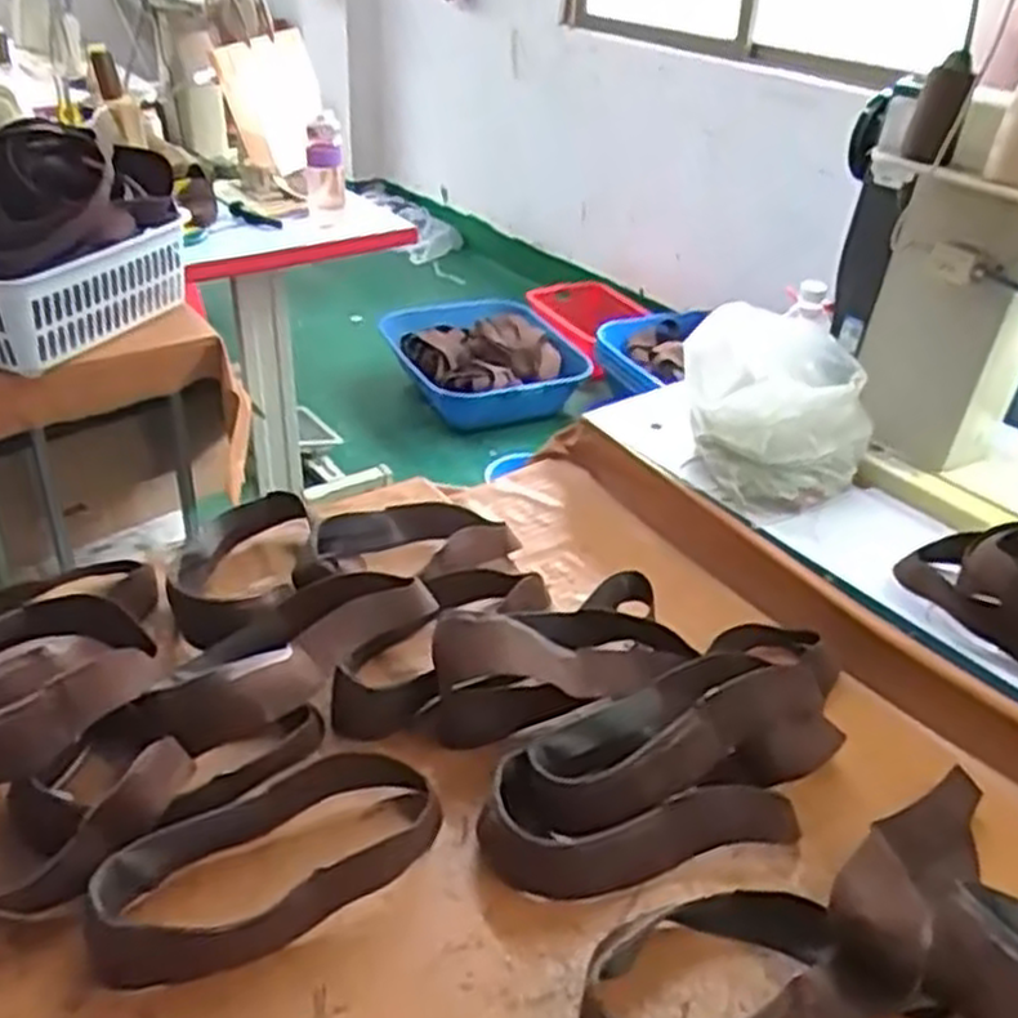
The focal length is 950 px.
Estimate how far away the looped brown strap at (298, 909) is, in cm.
73.1
